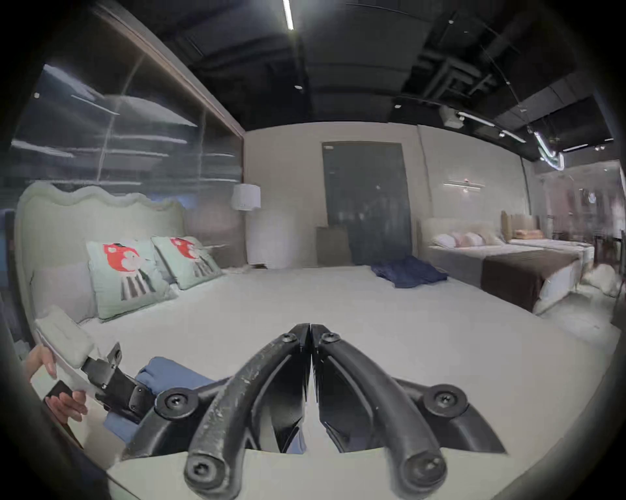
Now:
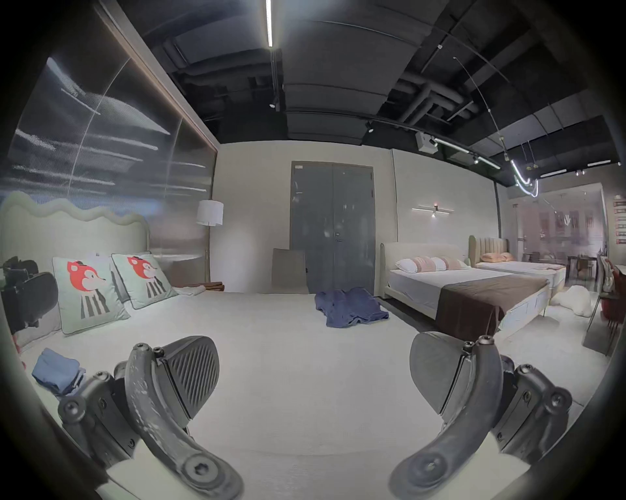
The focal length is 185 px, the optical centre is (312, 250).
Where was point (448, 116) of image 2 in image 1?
[468, 90]
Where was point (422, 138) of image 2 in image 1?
[446, 113]
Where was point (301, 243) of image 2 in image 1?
[338, 223]
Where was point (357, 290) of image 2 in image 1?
[409, 258]
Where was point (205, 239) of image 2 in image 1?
[240, 226]
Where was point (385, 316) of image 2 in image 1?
[445, 278]
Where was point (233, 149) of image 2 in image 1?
[259, 135]
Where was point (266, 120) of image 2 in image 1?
[289, 105]
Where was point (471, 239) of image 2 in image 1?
[503, 214]
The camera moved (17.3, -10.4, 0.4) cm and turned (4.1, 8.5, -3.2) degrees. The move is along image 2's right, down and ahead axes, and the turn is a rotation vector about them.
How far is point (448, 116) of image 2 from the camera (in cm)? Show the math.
Same point in image 1: (468, 90)
Lens distortion: too large to triangulate
Depth ≈ 242.6 cm
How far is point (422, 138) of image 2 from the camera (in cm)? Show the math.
Same point in image 1: (446, 113)
Lens distortion: too large to triangulate
Depth ≈ 291.2 cm
